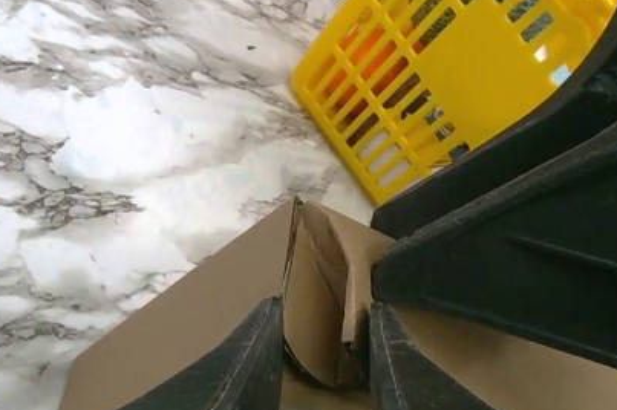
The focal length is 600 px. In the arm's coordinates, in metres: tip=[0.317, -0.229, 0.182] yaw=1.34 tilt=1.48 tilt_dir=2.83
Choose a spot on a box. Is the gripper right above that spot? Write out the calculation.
Box: at (310, 256)
Going straight down, the gripper lands at: (324, 320)
Error right in the picture: about 0.001 m
Error up in the picture: about 0.023 m
Picture right, in the arm's axes = (cos(yaw), sin(yaw)) = (cos(1.34), sin(1.34)) = (0.229, 0.973)
Picture up, in the arm's axes = (-sin(yaw), cos(yaw)) = (-0.973, 0.229)
Move = error right * picture right + error up * picture up = 0.001 * (0.229, 0.973) + 0.023 * (-0.973, 0.229) = (-0.022, 0.006) m
Target = tip + move = (0.317, -0.229) + (-0.022, 0.006) = (0.295, -0.223) m
Distance to move = sqrt((-0.022)^2 + 0.006^2) = 0.023 m
Lined up (within 0.02 m)? 0.023 >= 0.02, so no
